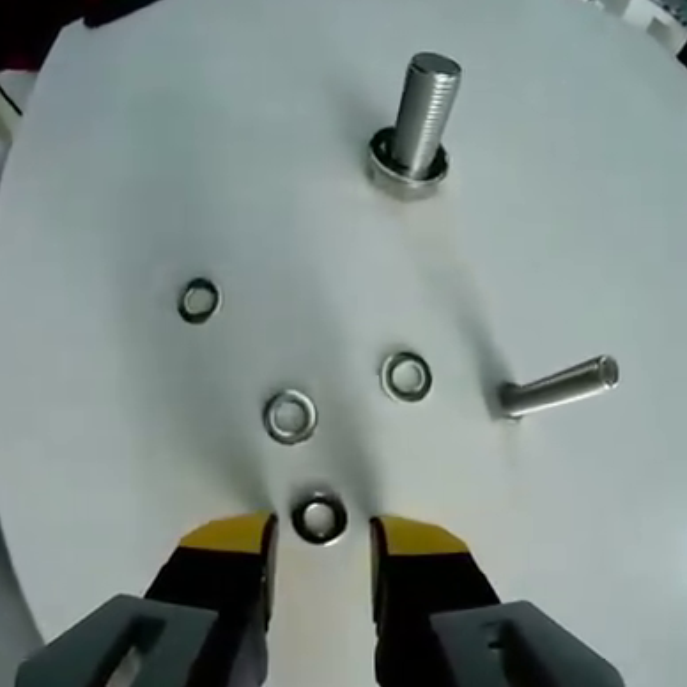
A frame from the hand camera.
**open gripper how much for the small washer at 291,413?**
18 millimeters

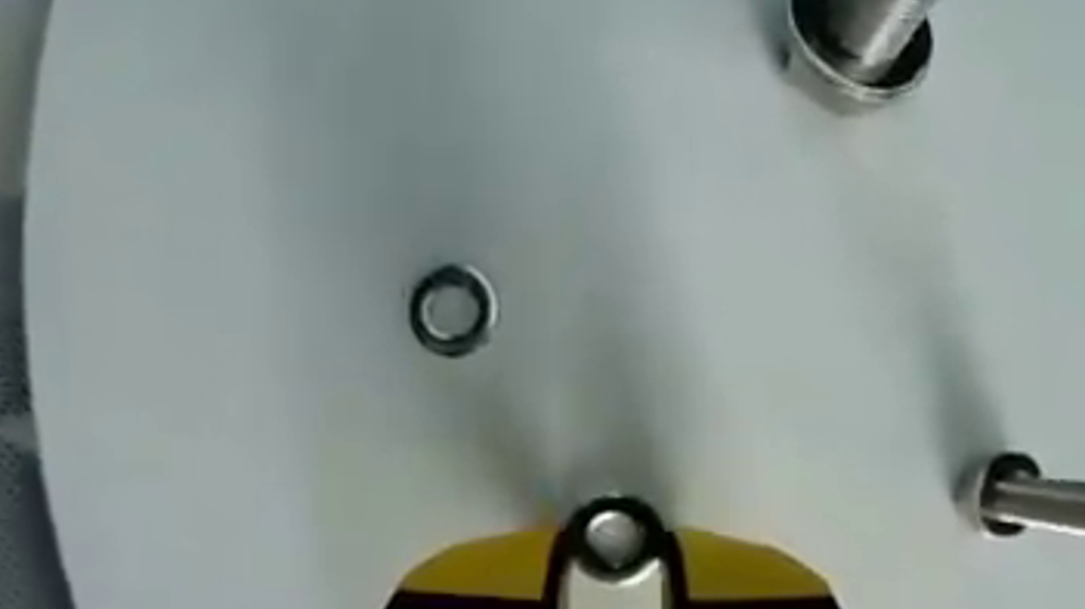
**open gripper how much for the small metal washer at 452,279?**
18 millimeters

